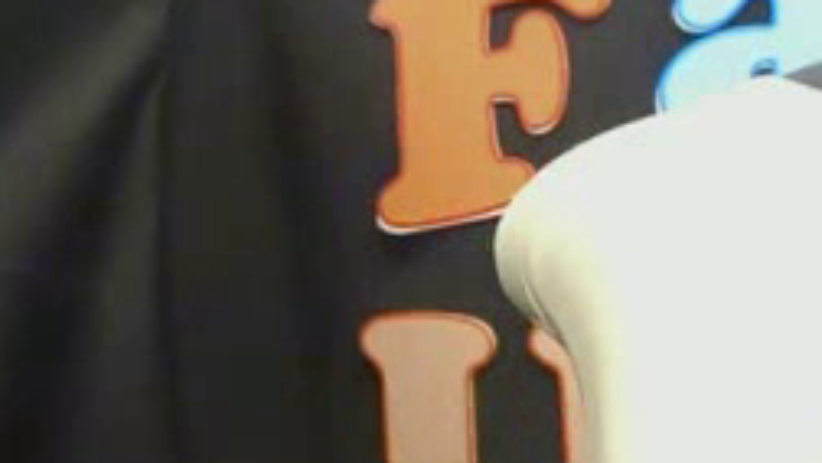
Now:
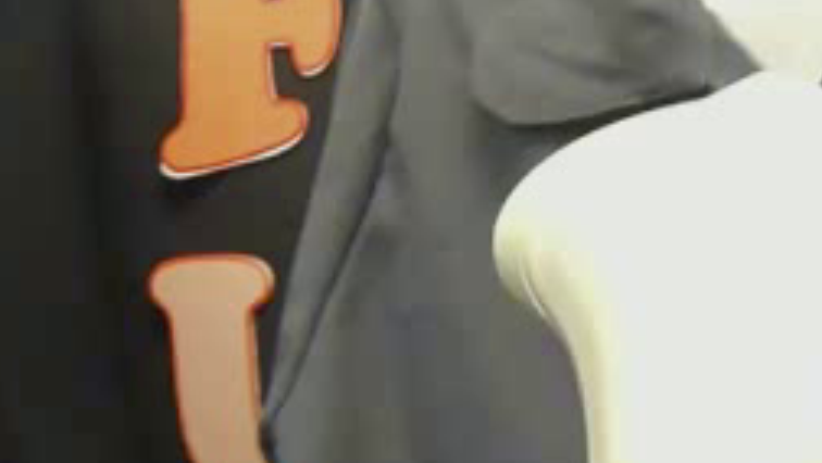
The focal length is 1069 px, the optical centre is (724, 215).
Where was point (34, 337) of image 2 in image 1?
[234, 383]
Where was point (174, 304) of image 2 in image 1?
[386, 361]
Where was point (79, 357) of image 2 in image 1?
[280, 410]
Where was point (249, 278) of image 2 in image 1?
[468, 339]
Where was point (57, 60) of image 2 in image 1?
[256, 102]
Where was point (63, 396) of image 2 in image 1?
[264, 443]
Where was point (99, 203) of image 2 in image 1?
[303, 253]
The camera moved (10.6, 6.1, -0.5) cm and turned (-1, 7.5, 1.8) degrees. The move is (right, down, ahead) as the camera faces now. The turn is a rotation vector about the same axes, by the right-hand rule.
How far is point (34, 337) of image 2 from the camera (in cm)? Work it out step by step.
In image 1: (234, 383)
Lens distortion: too large to triangulate
Depth ~ 107.6 cm
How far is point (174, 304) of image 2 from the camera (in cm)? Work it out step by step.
In image 1: (386, 361)
Lens distortion: too large to triangulate
Depth ~ 107.4 cm
